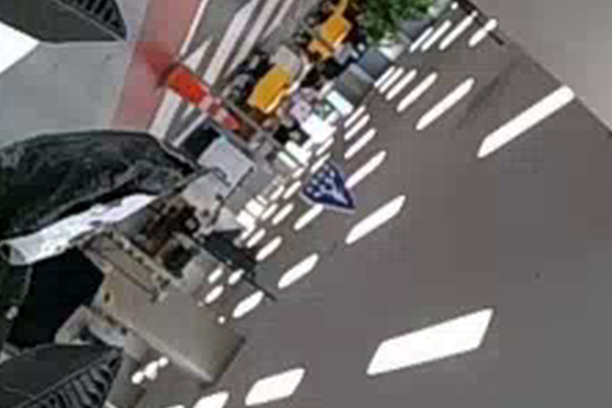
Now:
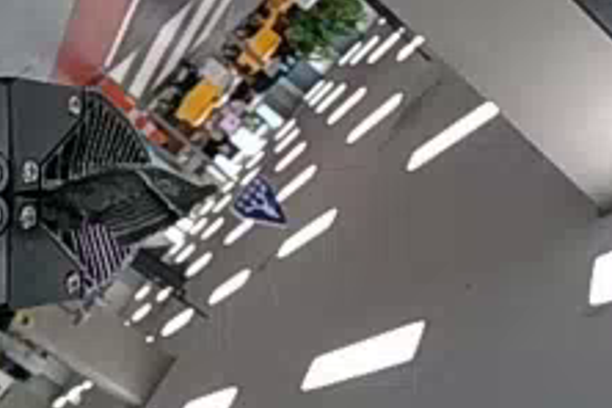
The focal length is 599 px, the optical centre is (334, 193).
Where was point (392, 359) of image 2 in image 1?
[459, 347]
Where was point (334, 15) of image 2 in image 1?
[405, 0]
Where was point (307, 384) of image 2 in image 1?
[373, 369]
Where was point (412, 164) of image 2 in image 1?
[483, 150]
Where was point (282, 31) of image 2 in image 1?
[353, 17]
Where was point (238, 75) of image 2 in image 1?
[308, 62]
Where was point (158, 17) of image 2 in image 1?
[231, 6]
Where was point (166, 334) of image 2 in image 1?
[237, 316]
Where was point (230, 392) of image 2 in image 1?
[297, 373]
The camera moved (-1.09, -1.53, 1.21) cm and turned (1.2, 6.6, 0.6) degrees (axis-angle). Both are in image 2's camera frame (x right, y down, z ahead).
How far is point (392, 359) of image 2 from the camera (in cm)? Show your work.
Same point in image 1: (459, 347)
Lens distortion: small
Corrected for the turn = (459, 347) rotated by (-1.2, -6.6, -0.6) degrees = (391, 357)
Parallax in y = 357 - 359 = -2 px, too small to triangulate
Estimated depth: about 332.3 cm
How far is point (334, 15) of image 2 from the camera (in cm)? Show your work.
Same point in image 1: (405, 0)
Lens distortion: small
Corrected for the turn = (405, 0) rotated by (-1.2, -6.6, -0.6) degrees = (334, 15)
Parallax in x = 334 - 334 = 0 px, too small to triangulate
Estimated depth: about 1003.5 cm
